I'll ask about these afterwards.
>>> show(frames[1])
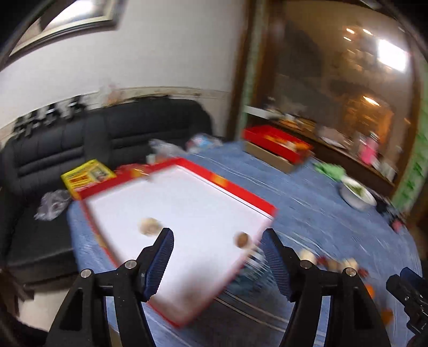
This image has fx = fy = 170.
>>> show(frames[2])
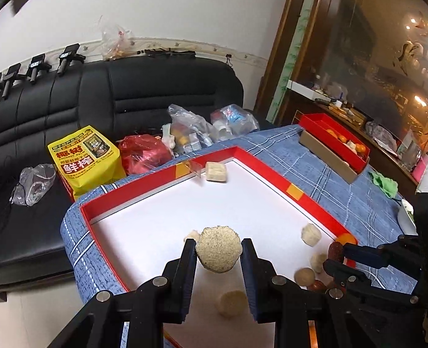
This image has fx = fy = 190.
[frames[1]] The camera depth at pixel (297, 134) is 35.6 in.
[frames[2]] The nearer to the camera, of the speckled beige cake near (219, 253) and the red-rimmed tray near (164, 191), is the speckled beige cake.
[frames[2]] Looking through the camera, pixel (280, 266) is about 7.2 in away.
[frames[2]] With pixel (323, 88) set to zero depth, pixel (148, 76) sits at -6.8 in.
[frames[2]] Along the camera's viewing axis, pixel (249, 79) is 58.0 in out.
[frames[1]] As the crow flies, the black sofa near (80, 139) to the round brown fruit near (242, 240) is 43.6 in.
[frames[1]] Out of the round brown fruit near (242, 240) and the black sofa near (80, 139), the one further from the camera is the black sofa.
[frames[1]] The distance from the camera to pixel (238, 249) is 8.9 in.
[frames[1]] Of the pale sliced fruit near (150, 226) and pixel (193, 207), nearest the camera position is the pale sliced fruit near (150, 226).
